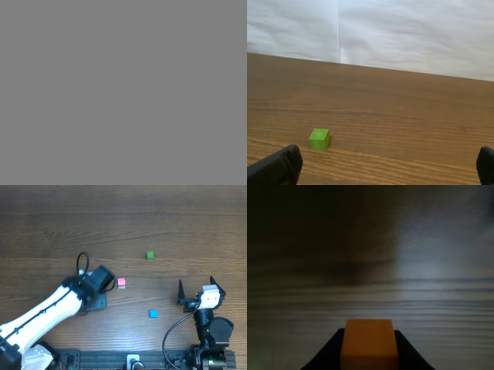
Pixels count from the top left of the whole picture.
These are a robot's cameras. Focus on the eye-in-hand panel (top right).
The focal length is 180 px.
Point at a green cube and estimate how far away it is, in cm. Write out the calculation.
Position in the image: (319, 139)
Edge pixels: (319, 128), (319, 150)
Span in the image = 150 − 128 = 22 px
Actual span ≈ 3.7 cm
Depth = focal length × actual span ÷ span in the image = 180 × 3.7 ÷ 22 = 30.3 cm
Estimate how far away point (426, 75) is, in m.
0.613
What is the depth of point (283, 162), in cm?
8.2
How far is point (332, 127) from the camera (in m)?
0.365
